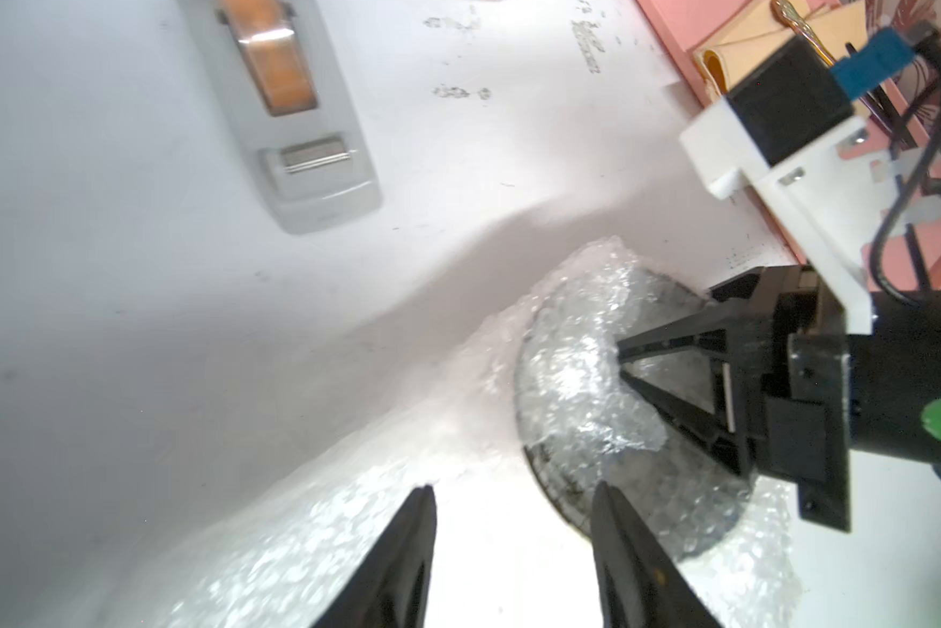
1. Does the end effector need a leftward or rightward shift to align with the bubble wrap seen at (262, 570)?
Left
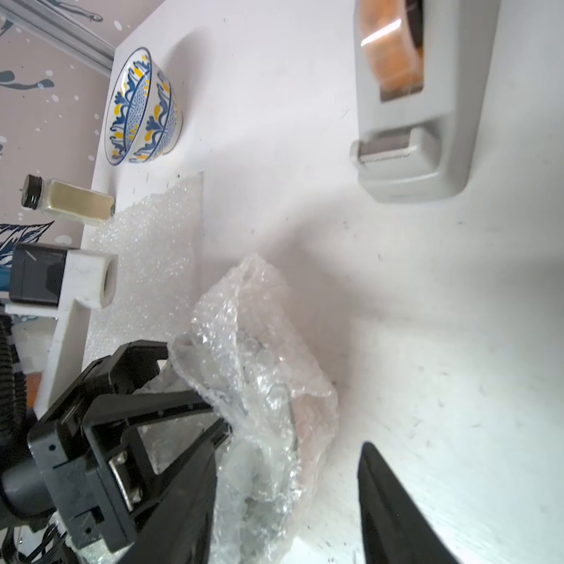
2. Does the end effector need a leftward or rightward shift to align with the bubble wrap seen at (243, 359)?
Left
